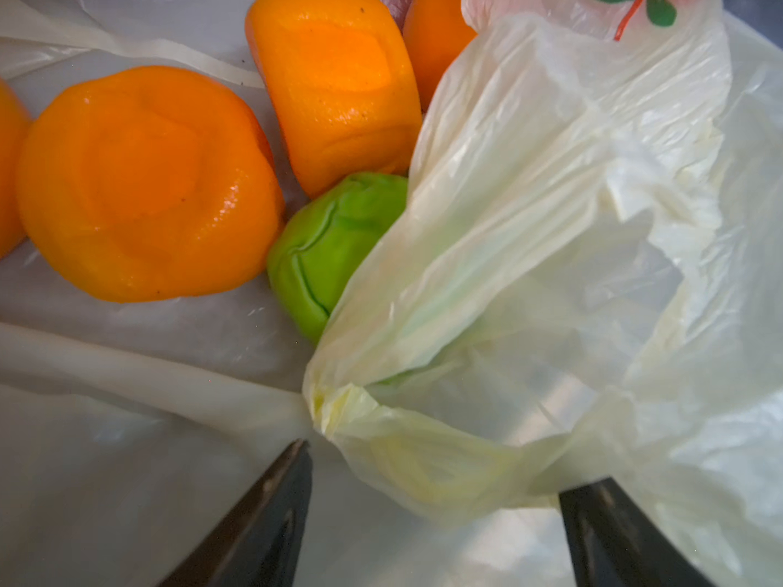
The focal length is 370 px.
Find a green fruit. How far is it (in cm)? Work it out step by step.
Pixel: (334, 232)
Opposite edges: (285, 307), (374, 173)
Size in the image = sqrt((374 - 285)^2 + (307 - 173)^2) = 161 px
Real size ≈ 4.9 cm
Depth = focal length * real size / size in the image = 370 * 4.9 / 161 = 11.3 cm
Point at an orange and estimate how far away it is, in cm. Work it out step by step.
Pixel: (151, 201)
Opposite edges: (115, 74), (176, 296)
Size in the image = sqrt((176 - 115)^2 + (296 - 74)^2) = 230 px
Real size ≈ 6.8 cm
Depth = focal length * real size / size in the image = 370 * 6.8 / 230 = 10.9 cm
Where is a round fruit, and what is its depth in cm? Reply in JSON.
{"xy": [436, 5], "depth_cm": 15.0}
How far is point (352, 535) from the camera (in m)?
0.14
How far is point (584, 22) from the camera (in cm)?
12.6
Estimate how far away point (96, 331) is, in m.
0.13
